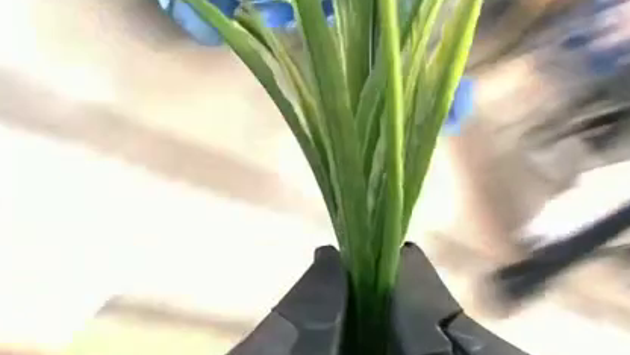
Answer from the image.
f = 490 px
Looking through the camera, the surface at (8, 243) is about 13 in away.
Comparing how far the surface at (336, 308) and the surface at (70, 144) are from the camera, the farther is the surface at (70, 144).
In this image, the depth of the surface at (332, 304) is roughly 3 in.
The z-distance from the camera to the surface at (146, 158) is 17 in.
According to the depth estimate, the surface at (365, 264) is 4 in from the camera.
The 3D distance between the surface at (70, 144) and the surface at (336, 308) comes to 15 in.
